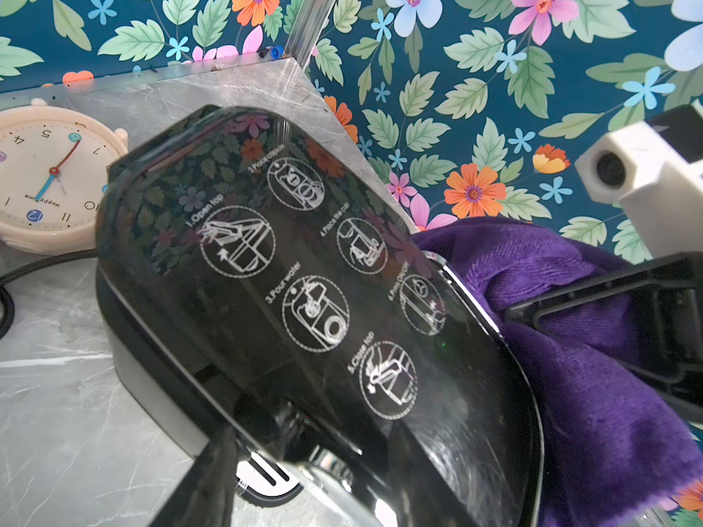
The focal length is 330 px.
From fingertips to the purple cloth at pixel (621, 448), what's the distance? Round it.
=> approx. 10 cm
